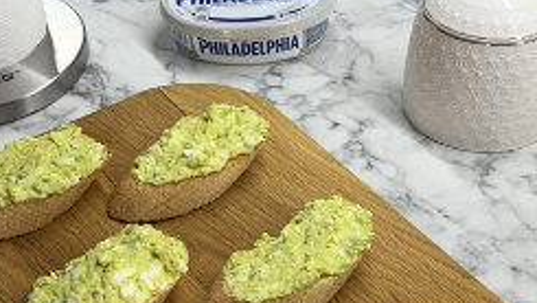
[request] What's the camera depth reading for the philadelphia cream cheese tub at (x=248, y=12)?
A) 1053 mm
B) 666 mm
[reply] A
